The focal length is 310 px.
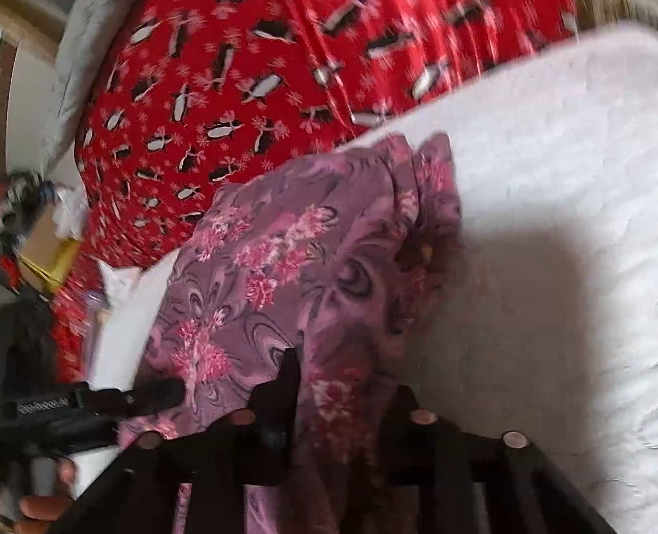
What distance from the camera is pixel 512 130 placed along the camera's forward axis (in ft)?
0.46

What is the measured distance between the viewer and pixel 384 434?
0.07 m

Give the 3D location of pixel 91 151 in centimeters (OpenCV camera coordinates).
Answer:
(-36.7, -18.2, 35.3)

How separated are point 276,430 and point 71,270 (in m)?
1.08

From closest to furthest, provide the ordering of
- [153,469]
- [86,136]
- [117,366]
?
[153,469], [86,136], [117,366]

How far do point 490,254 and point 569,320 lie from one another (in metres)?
0.05

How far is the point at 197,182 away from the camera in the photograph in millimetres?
400

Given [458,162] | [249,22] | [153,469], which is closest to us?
[153,469]

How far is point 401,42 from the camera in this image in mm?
219

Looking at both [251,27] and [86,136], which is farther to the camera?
[86,136]

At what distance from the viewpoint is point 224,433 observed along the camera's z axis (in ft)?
0.23

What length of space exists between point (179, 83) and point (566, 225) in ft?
1.20

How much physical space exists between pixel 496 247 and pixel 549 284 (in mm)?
30

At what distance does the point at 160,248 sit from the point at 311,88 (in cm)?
44.3

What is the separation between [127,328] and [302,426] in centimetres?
57.1

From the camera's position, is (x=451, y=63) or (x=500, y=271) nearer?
(x=500, y=271)

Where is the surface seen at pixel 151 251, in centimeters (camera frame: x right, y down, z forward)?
(-36.6, -3.3, 56.6)

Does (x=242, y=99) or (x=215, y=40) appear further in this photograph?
(x=242, y=99)

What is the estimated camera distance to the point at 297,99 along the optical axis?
0.938 ft

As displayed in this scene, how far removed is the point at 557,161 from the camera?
0.363ft

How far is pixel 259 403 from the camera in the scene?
82 mm

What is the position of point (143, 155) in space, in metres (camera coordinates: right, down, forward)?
(-0.258, -0.158, 0.360)

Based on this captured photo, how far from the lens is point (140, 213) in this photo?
464 mm
